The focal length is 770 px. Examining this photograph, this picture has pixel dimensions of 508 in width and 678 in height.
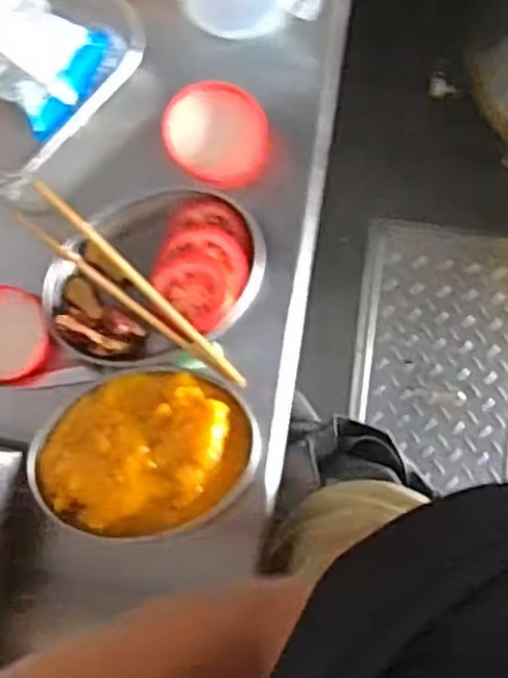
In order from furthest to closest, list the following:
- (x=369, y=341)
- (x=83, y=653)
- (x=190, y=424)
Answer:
1. (x=369, y=341)
2. (x=190, y=424)
3. (x=83, y=653)

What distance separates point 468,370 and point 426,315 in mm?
129

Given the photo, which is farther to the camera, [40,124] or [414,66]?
[414,66]

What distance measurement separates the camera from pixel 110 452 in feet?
2.035

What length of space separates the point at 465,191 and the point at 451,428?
47.2 centimetres

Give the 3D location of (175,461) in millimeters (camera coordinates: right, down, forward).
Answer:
(-63, 97, 618)

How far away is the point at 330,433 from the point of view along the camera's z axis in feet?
3.364

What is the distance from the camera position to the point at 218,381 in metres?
0.622

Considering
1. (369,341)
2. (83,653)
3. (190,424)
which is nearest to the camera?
(83,653)

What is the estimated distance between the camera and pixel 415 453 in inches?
58.21

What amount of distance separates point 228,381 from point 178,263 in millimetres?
104

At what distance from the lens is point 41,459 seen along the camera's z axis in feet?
2.066

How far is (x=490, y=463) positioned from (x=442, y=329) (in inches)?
10.33

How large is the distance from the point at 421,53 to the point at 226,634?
4.681ft

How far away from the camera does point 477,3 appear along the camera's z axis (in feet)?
4.567

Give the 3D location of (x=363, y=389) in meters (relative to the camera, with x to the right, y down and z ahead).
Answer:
(0.202, 0.093, 1.459)

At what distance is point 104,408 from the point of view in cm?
63.3

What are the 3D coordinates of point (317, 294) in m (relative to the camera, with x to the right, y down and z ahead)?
(0.118, -0.084, 1.465)

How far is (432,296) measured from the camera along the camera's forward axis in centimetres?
149.3

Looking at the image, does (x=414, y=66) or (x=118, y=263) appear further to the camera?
(x=414, y=66)

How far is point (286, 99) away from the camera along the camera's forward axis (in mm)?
684

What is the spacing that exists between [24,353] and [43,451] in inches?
3.52

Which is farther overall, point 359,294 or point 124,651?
point 359,294
